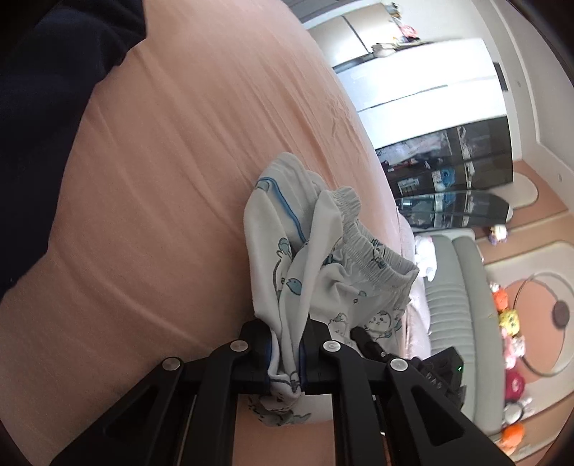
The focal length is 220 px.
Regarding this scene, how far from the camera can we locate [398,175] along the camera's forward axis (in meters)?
1.792

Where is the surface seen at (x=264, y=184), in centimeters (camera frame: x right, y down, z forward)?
(-1.3, -3.8, 13.1)

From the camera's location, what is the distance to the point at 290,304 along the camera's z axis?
102mm

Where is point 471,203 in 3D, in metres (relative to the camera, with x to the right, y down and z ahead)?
(1.907, -0.437, 1.607)

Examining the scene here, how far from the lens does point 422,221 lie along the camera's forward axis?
1.955 m

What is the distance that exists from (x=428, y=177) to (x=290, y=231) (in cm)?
214.7

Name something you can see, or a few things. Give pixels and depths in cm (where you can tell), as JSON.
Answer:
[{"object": "grey sofa", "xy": [456, 305], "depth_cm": 92.9}, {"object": "peach bed sheet", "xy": [161, 179]}, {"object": "dark glass cabinet", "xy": [448, 161]}, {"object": "dark navy garment", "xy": [47, 90]}]

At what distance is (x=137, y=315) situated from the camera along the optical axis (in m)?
0.073

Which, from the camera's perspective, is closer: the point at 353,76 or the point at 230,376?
the point at 230,376

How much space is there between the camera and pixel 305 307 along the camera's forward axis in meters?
0.101

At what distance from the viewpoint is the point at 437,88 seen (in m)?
1.073

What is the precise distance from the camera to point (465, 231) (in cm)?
122.8

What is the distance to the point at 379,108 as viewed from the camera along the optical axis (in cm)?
139.3

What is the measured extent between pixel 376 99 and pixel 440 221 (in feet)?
4.510

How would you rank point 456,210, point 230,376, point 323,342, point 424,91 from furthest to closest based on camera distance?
point 456,210, point 424,91, point 323,342, point 230,376

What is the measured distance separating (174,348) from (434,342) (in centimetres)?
122.1

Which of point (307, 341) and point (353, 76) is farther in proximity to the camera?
point (353, 76)

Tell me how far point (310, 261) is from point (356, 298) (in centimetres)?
8.3
